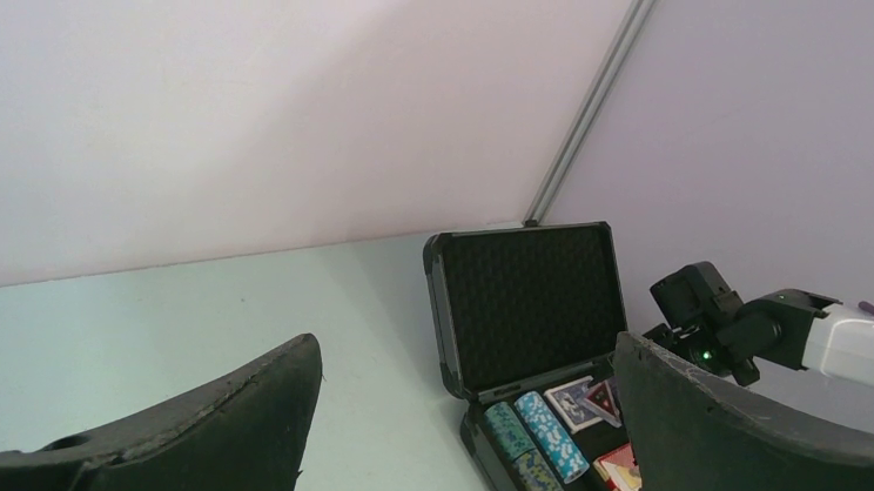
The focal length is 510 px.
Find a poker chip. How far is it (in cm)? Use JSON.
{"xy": [563, 452], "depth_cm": 59.9}
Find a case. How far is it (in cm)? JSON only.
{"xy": [522, 282], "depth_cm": 69.9}
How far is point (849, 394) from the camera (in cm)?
71.5
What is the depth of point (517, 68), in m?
0.795
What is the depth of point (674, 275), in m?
0.541
